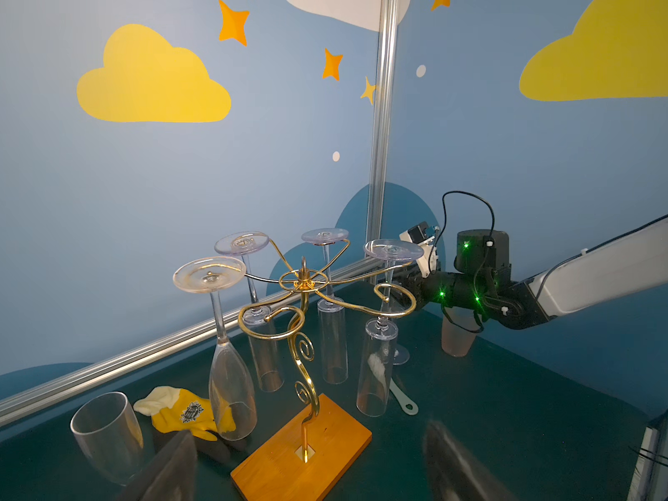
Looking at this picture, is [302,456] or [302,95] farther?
[302,95]

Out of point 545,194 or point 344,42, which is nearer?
point 545,194

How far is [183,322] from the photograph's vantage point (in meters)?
0.616

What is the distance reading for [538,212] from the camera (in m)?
0.669

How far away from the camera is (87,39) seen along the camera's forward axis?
41.4 centimetres

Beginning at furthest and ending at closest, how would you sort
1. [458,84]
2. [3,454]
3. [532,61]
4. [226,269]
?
[458,84] > [532,61] > [3,454] > [226,269]

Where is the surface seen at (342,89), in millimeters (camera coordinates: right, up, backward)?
(15, 380, -769)

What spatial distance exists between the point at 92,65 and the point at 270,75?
1.042 feet

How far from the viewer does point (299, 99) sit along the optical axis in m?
0.688

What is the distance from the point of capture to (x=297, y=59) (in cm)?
66.0

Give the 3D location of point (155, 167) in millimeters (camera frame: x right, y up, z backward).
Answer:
(-335, 142, -508)

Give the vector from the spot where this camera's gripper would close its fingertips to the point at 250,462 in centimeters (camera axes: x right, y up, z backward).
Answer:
(-12.5, -25.6, -32.3)

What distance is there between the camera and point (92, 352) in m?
0.500

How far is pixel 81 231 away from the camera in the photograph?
451 mm

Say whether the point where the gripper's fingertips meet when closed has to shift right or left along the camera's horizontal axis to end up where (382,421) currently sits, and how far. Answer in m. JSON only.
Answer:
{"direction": "right", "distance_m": 0.098}

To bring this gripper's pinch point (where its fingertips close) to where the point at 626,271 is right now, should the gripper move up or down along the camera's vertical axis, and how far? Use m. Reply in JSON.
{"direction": "up", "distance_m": 0.036}

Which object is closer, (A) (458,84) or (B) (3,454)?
(B) (3,454)

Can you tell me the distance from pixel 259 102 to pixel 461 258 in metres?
0.500

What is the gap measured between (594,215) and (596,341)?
0.248 metres

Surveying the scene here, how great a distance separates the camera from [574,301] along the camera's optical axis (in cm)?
38.6

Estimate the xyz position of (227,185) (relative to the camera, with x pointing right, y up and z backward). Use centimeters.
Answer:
(-24.0, 13.0, -61.5)

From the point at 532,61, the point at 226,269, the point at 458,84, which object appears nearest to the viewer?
the point at 226,269

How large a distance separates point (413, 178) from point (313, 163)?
301 mm

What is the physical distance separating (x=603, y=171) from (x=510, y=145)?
0.164m

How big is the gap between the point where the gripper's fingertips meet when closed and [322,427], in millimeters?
446

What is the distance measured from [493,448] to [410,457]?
0.148 metres

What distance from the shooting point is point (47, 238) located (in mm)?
422
